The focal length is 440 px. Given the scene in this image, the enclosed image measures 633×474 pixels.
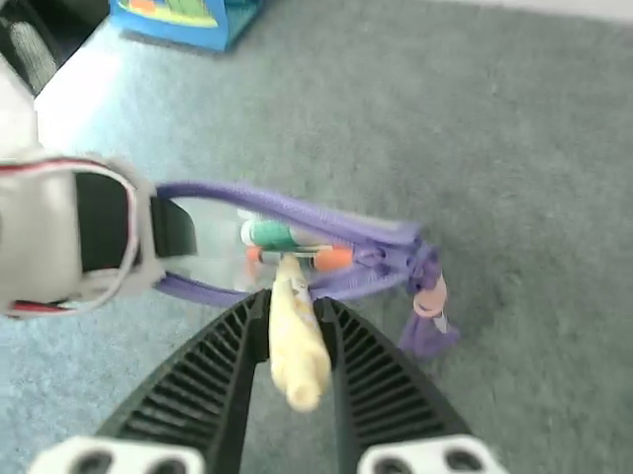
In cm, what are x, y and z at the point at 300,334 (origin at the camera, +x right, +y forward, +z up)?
(-0.7, 11.5, -2.5)

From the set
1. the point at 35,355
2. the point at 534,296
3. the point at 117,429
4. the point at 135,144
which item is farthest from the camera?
the point at 135,144

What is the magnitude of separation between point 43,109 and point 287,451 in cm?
51.4

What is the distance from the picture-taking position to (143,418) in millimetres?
84

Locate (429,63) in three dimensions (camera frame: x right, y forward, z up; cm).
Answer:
(9.9, 42.8, 16.7)

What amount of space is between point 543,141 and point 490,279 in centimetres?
12.7

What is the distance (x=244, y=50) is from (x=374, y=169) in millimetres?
232

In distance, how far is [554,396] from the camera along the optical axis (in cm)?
28.3

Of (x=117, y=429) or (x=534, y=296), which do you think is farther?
(x=534, y=296)

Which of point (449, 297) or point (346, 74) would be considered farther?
point (346, 74)

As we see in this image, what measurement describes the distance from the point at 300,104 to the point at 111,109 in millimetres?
237

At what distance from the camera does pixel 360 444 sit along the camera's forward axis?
3.21 inches

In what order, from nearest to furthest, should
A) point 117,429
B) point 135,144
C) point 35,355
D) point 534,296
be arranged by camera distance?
point 117,429, point 534,296, point 35,355, point 135,144

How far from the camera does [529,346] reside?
0.982 ft

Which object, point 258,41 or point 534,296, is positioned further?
point 258,41

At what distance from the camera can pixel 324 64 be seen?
46.3 centimetres

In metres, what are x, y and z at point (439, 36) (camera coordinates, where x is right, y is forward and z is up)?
(0.111, 0.440, 0.199)

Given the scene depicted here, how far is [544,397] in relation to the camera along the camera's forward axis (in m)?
0.28

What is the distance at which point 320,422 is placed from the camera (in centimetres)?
31.3

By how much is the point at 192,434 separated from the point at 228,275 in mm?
302

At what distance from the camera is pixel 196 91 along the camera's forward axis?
0.50m

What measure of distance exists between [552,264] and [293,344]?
0.27 meters

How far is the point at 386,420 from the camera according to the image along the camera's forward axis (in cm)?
8.6
